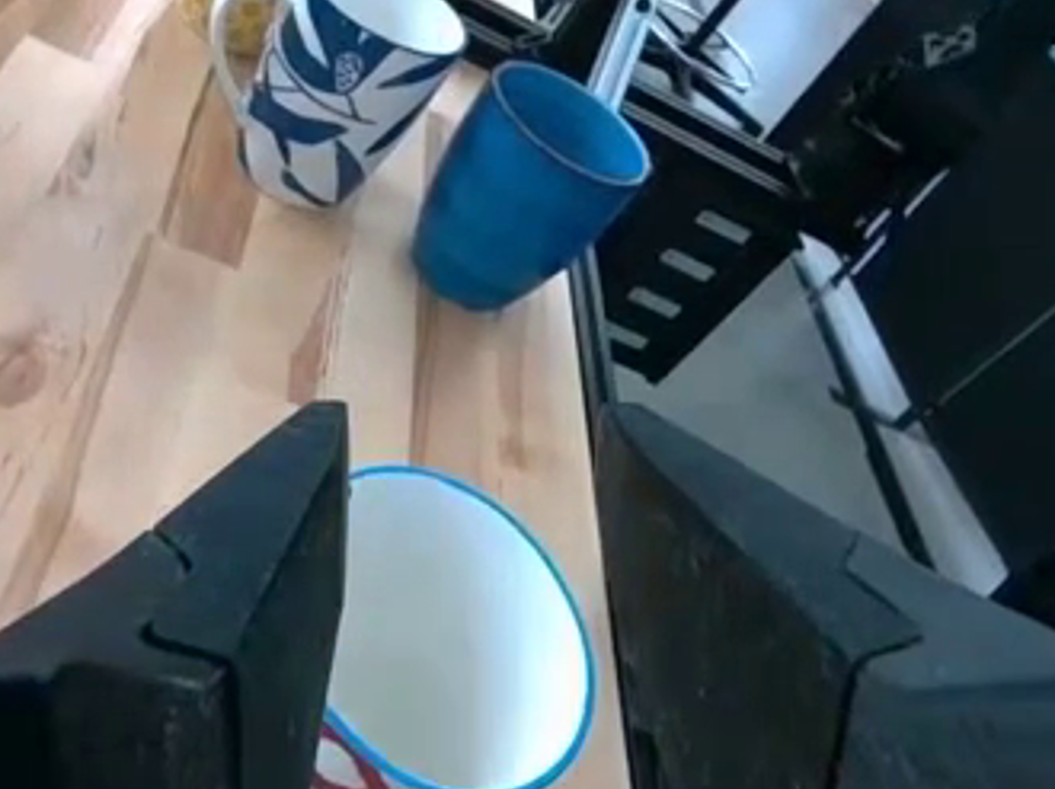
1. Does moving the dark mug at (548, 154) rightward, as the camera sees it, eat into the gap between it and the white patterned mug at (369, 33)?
no
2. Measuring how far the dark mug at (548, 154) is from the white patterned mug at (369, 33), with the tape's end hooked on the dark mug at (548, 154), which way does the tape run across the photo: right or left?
left
